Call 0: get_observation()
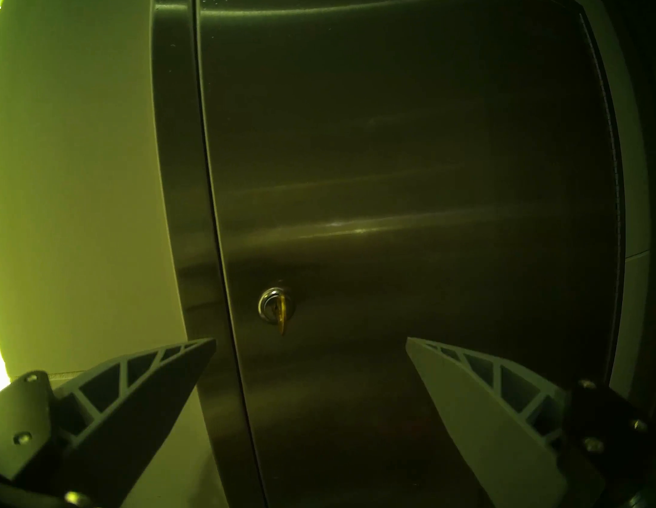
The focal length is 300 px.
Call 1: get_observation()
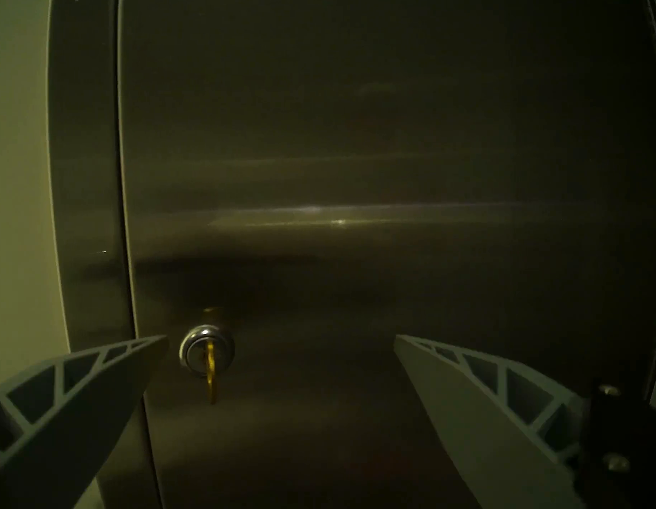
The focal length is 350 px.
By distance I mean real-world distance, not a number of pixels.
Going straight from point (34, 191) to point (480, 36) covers 20.7 centimetres.
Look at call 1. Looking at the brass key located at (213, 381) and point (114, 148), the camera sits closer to point (114, 148).
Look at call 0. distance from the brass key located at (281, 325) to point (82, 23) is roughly 21.7 centimetres
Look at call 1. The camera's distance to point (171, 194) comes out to 12.0 centimetres.
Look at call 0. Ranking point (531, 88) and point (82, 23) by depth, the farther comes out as point (531, 88).
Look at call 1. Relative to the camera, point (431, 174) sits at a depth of 15.8 centimetres.
